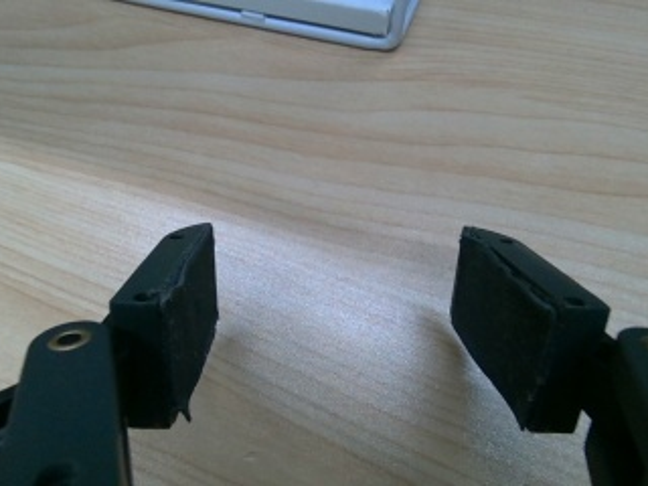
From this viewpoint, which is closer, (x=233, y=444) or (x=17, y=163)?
(x=233, y=444)

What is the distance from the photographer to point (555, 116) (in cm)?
15.6

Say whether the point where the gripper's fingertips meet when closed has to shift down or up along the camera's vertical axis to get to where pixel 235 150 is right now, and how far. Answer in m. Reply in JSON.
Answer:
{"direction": "up", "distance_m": 0.037}

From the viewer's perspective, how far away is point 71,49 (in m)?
0.173

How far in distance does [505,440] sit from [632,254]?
0.067 meters

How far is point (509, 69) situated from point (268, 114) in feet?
0.304

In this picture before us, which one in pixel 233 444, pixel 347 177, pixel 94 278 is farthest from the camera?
pixel 347 177

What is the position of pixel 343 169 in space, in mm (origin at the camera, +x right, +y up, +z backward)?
(6, 24, -142)

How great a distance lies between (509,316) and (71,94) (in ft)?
0.543

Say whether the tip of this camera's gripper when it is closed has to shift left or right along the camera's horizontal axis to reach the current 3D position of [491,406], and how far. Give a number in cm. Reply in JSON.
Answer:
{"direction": "right", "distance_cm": 3.7}

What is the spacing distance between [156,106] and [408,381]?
125mm

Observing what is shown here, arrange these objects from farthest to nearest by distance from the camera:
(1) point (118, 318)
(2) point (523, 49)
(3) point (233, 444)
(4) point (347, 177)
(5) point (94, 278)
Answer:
(2) point (523, 49) → (4) point (347, 177) → (5) point (94, 278) → (3) point (233, 444) → (1) point (118, 318)

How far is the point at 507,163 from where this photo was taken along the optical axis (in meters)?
0.144

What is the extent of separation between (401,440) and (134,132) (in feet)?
0.417

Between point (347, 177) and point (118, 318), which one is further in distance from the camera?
point (347, 177)

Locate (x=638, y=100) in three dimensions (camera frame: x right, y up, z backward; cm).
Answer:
(11.1, 5.1, -16.2)

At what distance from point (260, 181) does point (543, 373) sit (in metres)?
0.096

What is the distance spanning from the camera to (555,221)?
133 millimetres

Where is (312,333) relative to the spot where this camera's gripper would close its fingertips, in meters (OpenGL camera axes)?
(-0.005, -0.017, 0.000)

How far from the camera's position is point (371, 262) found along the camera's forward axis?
0.124 metres

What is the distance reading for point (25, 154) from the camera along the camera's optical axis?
143mm

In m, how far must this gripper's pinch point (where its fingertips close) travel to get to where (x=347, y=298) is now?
0.011

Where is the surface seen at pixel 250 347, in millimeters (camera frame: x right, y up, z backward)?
(-19, -26, -110)

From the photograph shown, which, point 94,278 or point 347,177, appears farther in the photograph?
point 347,177

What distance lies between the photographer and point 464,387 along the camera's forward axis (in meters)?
0.107

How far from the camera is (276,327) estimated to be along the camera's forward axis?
113 millimetres

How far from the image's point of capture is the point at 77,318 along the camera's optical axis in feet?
0.371
